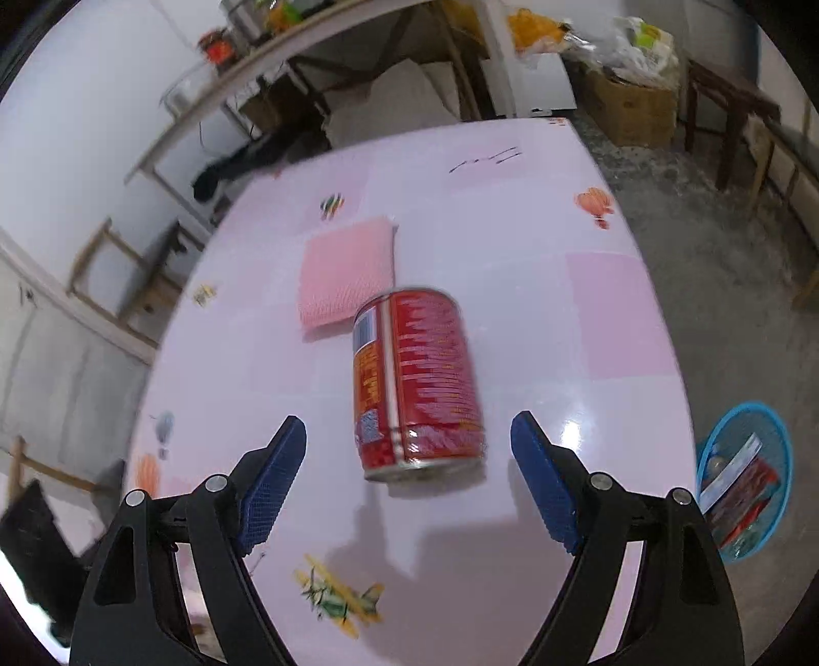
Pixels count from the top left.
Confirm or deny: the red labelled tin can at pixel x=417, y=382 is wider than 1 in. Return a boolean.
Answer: True
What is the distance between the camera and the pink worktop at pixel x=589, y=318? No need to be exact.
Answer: Approximately 18 cm
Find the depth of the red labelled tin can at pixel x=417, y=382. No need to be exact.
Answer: Approximately 14 cm
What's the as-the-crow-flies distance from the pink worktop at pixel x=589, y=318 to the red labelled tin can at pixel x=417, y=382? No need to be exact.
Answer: Approximately 13 cm
